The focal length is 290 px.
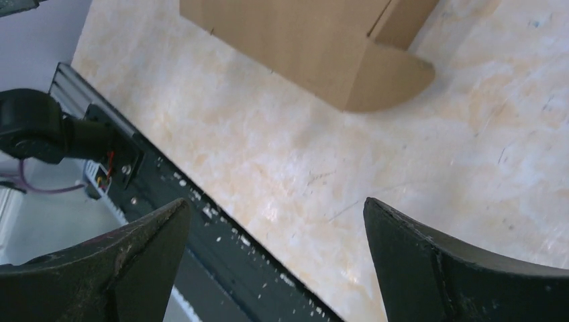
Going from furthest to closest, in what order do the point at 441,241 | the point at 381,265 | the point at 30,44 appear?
the point at 30,44
the point at 381,265
the point at 441,241

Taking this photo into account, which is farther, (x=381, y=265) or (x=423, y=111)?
(x=423, y=111)

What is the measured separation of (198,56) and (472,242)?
0.368 meters

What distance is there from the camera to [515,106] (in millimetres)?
203

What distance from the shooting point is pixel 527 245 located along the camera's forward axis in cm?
19.3

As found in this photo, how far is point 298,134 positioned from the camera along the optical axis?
29.5cm

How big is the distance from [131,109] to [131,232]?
433 millimetres

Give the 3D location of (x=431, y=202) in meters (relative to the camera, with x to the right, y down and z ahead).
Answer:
(0.114, 0.031, 0.226)

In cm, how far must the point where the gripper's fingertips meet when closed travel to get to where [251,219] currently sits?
17.6

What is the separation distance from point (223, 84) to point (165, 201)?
176 millimetres

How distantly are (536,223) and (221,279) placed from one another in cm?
29.2

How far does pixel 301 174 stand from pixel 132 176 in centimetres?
28.6

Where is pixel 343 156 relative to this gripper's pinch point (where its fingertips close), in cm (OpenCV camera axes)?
(5.8, -2.6, 11.8)

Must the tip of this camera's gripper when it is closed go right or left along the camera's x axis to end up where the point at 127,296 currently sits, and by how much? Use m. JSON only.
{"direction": "left", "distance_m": 0.044}

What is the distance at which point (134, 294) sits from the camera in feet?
0.302

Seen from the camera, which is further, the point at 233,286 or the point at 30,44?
the point at 30,44

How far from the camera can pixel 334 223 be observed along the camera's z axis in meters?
0.266

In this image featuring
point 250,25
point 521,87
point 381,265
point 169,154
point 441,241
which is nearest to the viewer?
point 441,241

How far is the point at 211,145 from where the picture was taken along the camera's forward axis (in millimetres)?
360

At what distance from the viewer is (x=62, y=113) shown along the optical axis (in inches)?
16.25

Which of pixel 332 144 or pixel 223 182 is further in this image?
pixel 223 182

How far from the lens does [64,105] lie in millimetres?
594

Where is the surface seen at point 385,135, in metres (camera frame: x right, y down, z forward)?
(0.087, -0.024, 0.249)

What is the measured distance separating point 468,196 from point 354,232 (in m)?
0.093

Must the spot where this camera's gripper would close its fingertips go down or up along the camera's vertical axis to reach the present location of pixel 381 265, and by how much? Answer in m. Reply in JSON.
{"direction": "down", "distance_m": 0.024}

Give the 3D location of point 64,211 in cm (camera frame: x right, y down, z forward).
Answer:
(-42.4, 9.3, 55.1)

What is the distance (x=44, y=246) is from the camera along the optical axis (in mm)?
580
